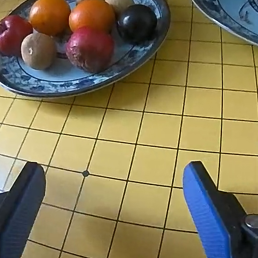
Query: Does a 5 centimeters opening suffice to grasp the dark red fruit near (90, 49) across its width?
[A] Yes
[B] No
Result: A
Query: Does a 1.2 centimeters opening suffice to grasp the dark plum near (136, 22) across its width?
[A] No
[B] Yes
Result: A
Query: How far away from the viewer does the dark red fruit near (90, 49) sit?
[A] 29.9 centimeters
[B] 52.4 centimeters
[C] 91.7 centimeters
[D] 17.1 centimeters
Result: D
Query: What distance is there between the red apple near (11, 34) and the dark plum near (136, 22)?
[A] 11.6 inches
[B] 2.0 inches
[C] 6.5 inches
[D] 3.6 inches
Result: D
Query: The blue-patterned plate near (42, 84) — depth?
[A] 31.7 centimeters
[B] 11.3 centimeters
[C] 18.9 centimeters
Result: C
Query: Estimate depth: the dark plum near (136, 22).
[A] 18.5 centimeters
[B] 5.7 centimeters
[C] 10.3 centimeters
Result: A
